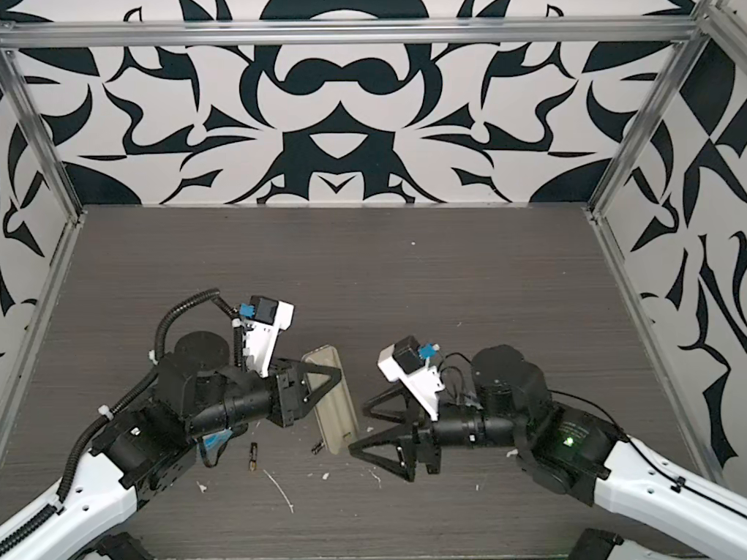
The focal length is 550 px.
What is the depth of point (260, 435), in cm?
90.8
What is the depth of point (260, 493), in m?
0.853
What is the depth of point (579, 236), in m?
1.227
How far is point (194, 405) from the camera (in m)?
0.566
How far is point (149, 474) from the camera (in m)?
0.524
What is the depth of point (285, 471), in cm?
86.8
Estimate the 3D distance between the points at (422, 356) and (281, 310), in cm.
17.1
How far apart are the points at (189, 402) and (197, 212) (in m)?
0.735
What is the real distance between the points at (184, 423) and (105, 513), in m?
0.104
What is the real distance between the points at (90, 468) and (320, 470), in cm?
43.5
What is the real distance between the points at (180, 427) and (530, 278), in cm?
82.1
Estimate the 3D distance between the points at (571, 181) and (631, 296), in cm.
27.6
